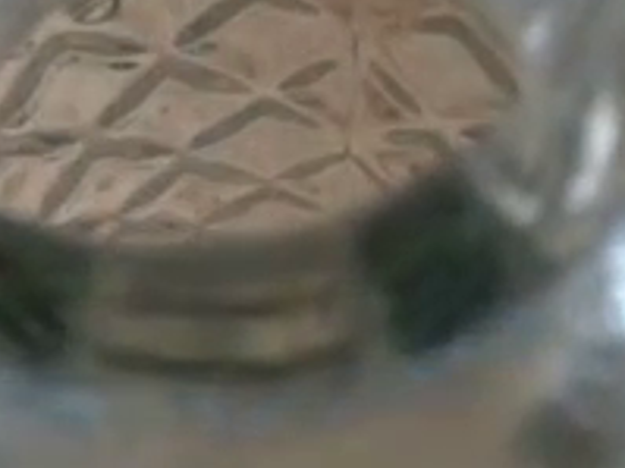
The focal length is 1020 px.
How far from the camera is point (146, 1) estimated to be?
166 mm

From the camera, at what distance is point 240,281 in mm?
148

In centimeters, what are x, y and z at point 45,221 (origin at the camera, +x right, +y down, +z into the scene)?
(-4.1, -0.2, 15.4)

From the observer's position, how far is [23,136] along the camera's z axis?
0.160 metres

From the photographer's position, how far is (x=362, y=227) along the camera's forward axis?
0.499 ft

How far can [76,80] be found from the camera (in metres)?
0.163

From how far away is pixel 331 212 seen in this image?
0.152 metres

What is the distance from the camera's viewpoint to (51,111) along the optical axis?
0.529ft

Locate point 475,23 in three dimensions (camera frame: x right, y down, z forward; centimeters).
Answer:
(2.5, -3.3, 16.4)

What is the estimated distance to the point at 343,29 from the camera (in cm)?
16.3

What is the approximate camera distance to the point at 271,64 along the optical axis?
0.161 metres
